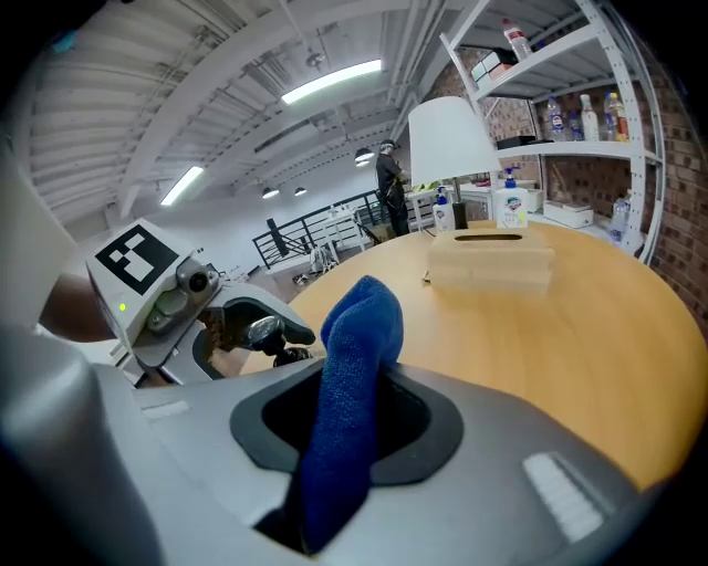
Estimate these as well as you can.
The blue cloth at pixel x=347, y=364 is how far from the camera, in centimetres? 7.5 centimetres
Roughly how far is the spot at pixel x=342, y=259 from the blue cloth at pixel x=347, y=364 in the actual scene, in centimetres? 283.1 centimetres
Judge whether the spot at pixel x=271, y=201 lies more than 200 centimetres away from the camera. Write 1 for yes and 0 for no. 1
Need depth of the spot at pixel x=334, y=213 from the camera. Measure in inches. 105.3 inches
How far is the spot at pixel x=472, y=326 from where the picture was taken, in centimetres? 21.7 centimetres
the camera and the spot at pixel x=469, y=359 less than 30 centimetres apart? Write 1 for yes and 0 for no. 1
